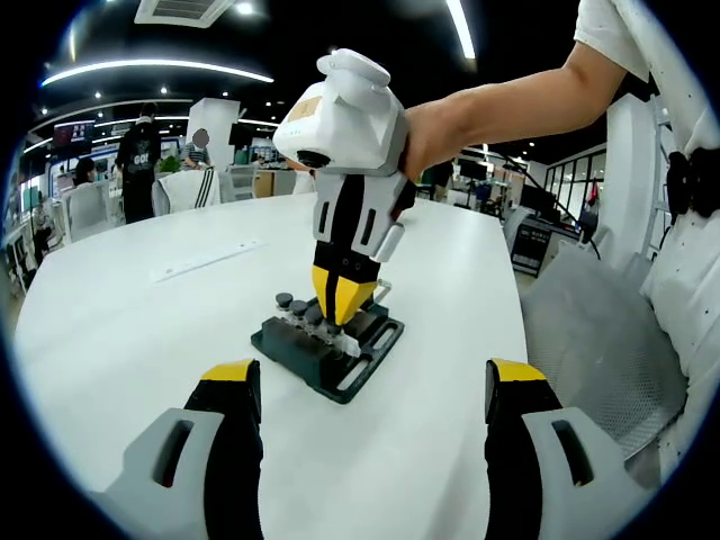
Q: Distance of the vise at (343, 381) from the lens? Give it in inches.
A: around 8.7 inches
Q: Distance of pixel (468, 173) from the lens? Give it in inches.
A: around 151.8 inches
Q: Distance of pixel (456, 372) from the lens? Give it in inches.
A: around 9.6 inches
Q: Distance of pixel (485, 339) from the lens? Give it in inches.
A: around 12.0 inches
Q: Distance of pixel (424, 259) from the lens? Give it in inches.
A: around 22.7 inches
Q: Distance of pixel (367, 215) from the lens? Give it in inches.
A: around 6.8 inches
